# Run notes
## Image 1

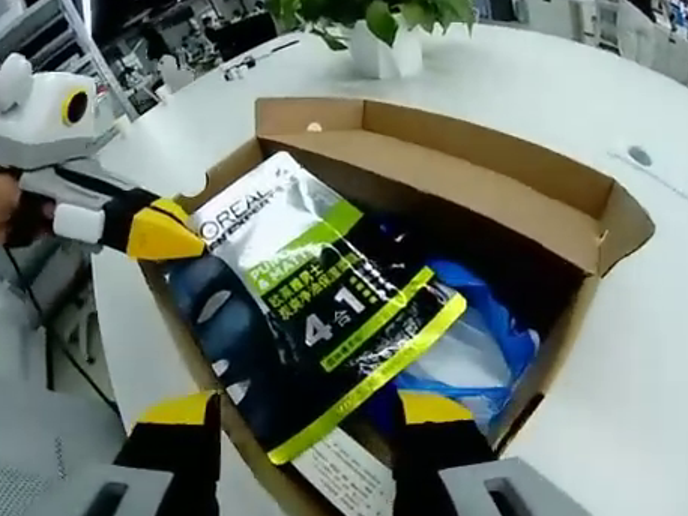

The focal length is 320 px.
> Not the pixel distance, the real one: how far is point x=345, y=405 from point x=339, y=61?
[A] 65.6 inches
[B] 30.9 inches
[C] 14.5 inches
B
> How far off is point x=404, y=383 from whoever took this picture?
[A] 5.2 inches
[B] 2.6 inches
A
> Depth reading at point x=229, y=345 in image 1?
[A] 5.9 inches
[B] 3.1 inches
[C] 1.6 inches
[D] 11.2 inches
A
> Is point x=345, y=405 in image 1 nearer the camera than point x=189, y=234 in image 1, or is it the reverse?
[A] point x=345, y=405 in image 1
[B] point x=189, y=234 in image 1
A
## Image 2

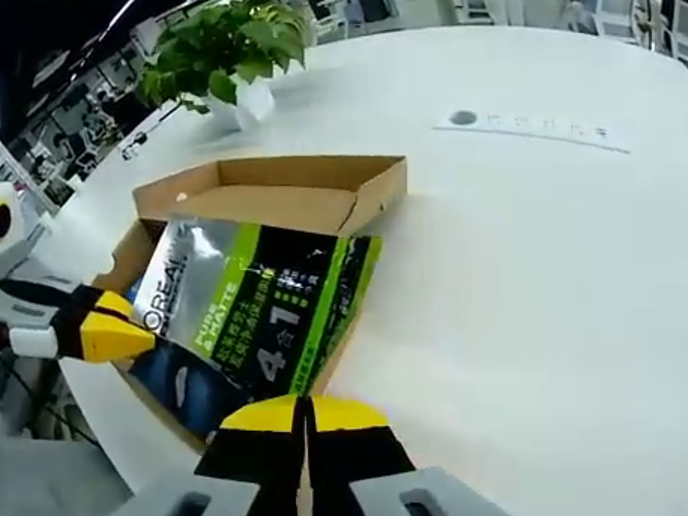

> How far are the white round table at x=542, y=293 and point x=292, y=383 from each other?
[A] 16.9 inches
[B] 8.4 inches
B
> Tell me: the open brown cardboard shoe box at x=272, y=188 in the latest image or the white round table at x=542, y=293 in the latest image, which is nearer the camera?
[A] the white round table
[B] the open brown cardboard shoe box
A
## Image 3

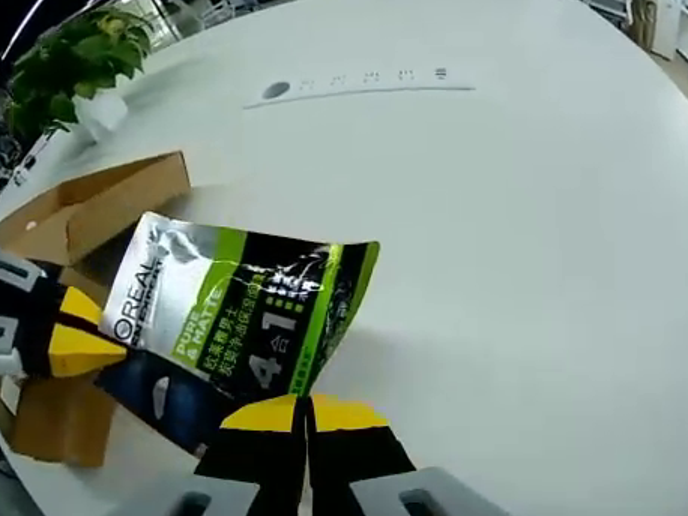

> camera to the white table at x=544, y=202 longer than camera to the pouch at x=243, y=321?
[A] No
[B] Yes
B
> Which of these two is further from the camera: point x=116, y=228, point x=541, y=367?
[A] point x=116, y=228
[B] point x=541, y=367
A
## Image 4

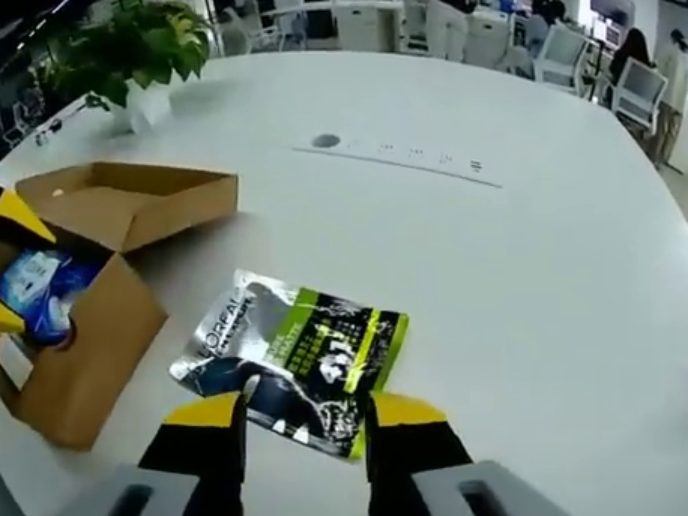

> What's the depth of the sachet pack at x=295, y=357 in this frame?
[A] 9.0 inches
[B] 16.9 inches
A
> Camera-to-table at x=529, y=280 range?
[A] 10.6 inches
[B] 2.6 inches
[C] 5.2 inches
A
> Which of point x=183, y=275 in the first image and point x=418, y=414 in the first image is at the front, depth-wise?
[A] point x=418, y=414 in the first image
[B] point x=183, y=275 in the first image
A
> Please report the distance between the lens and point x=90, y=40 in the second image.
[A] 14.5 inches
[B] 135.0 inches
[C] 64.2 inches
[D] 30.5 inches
B
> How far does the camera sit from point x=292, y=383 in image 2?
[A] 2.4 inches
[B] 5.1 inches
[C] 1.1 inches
B
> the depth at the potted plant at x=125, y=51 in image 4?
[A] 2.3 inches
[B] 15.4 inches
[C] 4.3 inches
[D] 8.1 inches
B
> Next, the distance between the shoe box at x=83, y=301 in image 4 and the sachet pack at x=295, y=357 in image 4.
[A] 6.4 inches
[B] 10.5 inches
A
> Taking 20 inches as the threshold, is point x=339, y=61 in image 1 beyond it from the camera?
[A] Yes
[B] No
A
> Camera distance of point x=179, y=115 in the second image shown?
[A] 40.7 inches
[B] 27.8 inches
A
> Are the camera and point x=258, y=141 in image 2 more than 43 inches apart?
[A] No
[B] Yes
A
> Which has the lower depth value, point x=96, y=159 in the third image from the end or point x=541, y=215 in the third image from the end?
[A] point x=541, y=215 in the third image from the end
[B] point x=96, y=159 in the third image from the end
A
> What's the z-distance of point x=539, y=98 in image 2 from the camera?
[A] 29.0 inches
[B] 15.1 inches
B
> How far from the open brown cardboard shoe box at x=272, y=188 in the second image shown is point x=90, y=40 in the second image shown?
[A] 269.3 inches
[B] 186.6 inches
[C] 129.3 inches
A
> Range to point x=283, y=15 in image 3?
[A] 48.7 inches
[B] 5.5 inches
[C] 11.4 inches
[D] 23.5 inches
D
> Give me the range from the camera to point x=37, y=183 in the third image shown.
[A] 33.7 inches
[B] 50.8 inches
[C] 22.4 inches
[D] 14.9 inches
C
